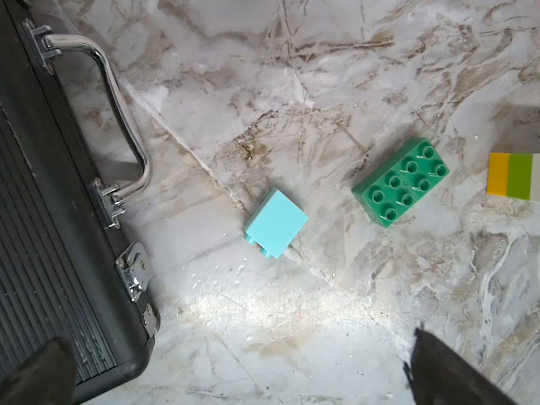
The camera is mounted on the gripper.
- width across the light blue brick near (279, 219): 3.4 cm
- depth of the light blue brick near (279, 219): 25.1 cm
